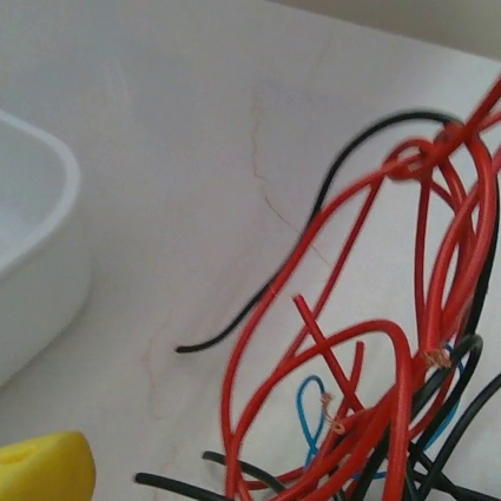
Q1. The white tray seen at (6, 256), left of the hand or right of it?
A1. left

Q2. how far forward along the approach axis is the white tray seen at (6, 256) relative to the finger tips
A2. around 2.7 in

